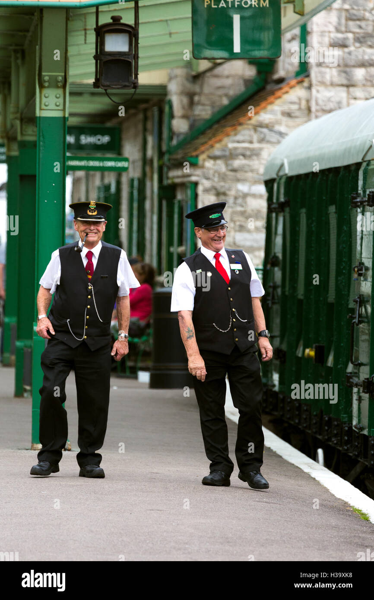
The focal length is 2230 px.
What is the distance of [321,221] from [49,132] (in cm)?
302

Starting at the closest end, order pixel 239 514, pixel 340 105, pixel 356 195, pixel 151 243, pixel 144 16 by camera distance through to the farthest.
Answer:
pixel 239 514 < pixel 356 195 < pixel 144 16 < pixel 340 105 < pixel 151 243

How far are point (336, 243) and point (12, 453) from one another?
331 centimetres

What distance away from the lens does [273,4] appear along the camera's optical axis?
18.3 meters

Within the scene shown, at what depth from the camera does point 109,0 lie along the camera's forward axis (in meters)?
17.1

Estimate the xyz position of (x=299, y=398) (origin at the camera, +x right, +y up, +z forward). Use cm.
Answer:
(106, -93, 2105)

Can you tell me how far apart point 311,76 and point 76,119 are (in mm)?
18576

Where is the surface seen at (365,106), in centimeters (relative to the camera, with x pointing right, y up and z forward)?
(149, 162, 1869)

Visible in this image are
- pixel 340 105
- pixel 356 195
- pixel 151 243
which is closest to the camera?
pixel 356 195

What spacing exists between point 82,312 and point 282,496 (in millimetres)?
1800

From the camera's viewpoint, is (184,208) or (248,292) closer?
(248,292)

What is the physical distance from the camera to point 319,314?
775 inches

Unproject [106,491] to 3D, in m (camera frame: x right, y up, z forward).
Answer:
(-0.51, -1.21, 14.10)

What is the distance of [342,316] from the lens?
58.9 ft

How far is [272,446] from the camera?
65.2ft

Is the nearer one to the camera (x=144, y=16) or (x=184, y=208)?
(x=144, y=16)

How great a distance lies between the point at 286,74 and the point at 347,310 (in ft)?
61.8

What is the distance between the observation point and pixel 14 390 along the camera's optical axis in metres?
26.4

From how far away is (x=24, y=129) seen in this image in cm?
2759

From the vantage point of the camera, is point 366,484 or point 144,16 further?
point 144,16

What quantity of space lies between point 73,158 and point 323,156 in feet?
24.5

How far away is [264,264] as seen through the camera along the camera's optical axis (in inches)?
984

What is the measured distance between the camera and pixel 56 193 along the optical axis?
17.7m
